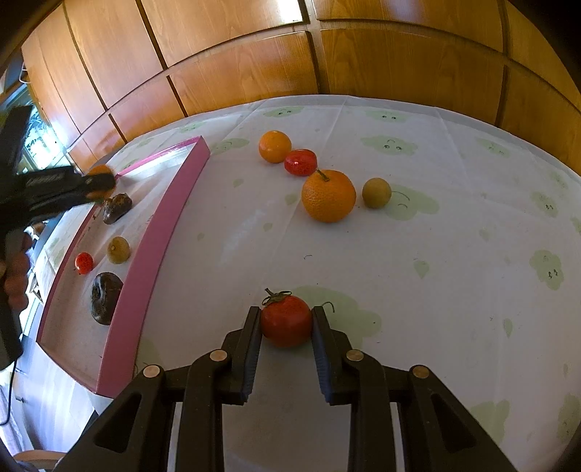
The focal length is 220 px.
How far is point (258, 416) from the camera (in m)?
0.100
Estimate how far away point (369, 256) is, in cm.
14.5
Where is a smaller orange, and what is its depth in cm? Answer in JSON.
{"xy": [275, 145], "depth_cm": 20.9}
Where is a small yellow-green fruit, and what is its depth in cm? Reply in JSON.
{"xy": [376, 194], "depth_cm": 15.7}
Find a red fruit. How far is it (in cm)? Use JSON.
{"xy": [285, 318], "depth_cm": 10.8}
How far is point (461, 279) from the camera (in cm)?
12.0
